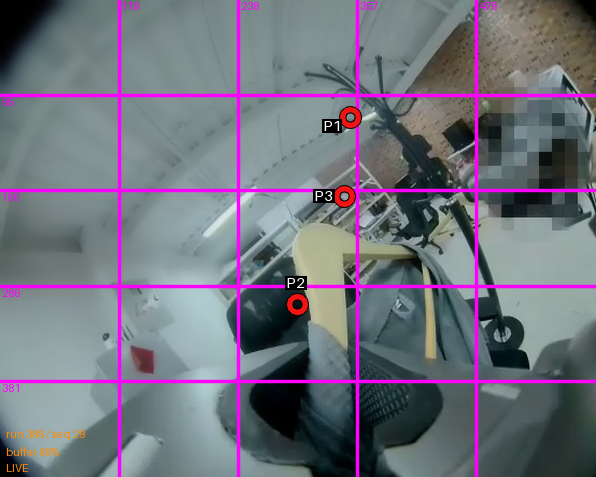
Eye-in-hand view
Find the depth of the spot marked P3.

From the look of it, the spot marked P3 is 121.7 in from the camera.

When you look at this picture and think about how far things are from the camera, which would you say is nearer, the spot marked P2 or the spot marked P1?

Of the spot marked P1 and the spot marked P2, the one nearer the lens is the spot marked P2.

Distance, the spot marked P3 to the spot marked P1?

The actual distance between the spot marked P3 and the spot marked P1 is close to 78.4 in.

